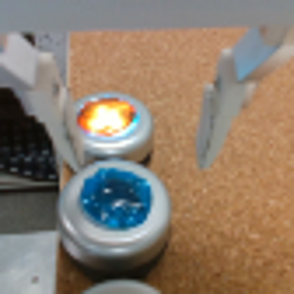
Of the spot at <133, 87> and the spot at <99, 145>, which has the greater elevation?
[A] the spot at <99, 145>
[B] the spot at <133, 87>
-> [A] the spot at <99, 145>
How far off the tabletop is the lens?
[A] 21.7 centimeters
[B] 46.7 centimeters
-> [A] 21.7 centimeters
